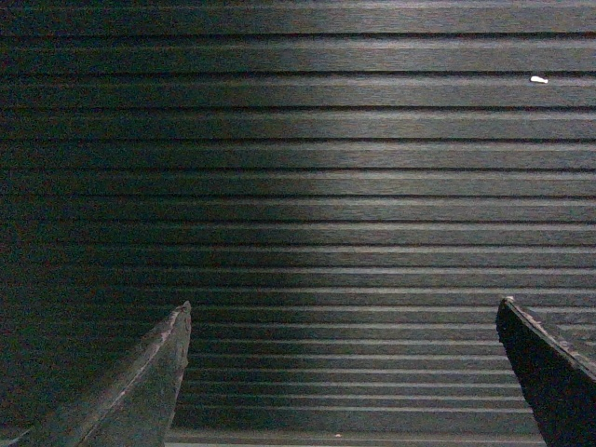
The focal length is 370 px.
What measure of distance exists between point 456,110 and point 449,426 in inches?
13.43

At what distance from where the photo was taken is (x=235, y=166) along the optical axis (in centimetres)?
27.4

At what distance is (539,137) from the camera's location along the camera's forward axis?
26.2cm

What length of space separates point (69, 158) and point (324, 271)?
0.22 meters

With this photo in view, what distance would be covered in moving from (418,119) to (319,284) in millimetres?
160

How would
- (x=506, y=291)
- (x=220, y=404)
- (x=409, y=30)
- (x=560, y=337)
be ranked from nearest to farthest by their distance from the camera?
(x=560, y=337) < (x=409, y=30) < (x=506, y=291) < (x=220, y=404)

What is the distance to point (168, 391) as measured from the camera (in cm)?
8.6

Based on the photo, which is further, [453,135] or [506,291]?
[506,291]

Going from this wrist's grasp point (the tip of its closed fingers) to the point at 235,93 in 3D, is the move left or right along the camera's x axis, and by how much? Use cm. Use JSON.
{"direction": "left", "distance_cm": 5.7}

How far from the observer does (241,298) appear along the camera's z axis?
0.34 meters

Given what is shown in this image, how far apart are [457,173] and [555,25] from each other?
0.349ft

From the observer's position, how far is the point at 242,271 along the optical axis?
0.33 meters

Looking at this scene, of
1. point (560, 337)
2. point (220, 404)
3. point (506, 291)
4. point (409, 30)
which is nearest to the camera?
point (560, 337)

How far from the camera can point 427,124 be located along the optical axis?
0.853 feet

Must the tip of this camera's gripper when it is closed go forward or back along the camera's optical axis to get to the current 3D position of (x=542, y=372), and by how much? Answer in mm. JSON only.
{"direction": "back", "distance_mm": 22}

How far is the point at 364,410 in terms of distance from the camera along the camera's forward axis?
414mm

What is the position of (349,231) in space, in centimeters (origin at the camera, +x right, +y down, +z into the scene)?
(3.6, 0.1, 30.6)

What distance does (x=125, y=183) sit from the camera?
284 millimetres

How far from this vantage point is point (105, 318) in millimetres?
346

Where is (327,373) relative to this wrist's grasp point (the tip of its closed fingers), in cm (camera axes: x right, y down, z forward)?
(1.3, 12.6, 28.5)

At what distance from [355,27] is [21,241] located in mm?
316

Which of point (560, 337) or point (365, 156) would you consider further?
point (365, 156)

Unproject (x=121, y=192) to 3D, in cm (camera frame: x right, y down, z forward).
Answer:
(-14.2, -3.0, 28.7)

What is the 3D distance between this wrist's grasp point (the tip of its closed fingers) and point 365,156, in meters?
0.19

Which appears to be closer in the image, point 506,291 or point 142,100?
point 142,100

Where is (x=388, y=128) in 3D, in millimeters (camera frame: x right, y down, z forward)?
(58, -72, 262)

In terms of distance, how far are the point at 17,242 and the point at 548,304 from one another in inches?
18.24
